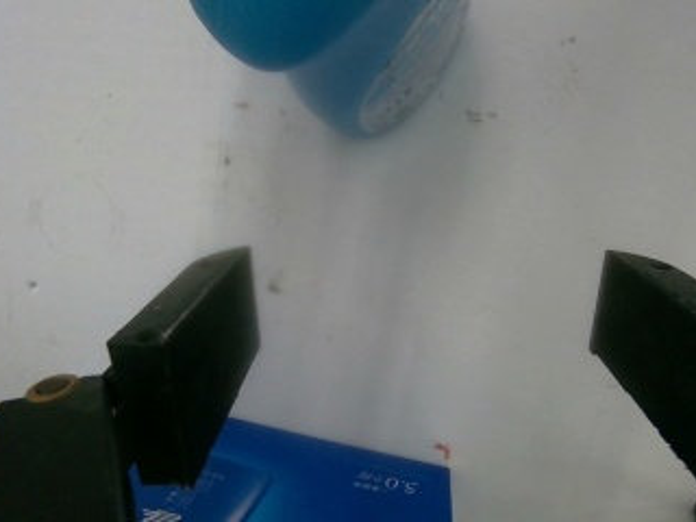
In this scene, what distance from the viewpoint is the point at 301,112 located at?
25.6 cm

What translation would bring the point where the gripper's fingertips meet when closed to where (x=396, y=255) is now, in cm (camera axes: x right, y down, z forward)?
(1.0, -0.9, 14.6)

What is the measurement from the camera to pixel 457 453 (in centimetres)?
26.6

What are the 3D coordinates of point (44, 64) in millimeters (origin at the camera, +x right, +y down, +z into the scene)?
(-173, -113, 278)

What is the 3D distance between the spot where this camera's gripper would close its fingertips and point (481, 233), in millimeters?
149

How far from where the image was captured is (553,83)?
0.23 metres

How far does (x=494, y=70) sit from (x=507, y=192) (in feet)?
0.21

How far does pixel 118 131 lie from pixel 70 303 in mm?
108

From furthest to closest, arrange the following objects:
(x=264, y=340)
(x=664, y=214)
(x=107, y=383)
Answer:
(x=264, y=340), (x=664, y=214), (x=107, y=383)

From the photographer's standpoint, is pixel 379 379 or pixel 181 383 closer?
pixel 181 383

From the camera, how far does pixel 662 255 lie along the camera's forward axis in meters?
0.23

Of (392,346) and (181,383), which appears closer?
(181,383)

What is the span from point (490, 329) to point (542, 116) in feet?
0.38

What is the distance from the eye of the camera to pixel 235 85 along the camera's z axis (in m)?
0.26

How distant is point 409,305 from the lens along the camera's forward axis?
260 mm

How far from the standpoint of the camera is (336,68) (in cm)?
13.3

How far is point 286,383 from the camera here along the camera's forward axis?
27.8cm

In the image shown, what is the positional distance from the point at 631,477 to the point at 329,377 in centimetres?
17.8

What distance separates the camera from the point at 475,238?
0.25m

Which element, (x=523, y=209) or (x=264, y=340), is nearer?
(x=523, y=209)

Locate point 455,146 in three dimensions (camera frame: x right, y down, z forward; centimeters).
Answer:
(5.7, -6.0, 24.5)

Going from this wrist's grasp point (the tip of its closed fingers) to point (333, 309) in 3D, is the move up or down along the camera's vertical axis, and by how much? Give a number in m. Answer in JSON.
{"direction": "down", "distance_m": 0.021}

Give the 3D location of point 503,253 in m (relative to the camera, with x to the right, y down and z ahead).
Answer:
(0.084, -0.004, 0.248)

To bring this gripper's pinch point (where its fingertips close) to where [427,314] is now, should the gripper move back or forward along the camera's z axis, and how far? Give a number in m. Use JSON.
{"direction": "forward", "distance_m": 0.147}

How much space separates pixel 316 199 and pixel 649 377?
0.663ft

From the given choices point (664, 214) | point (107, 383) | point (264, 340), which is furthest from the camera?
point (264, 340)

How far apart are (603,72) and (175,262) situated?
9.98 inches
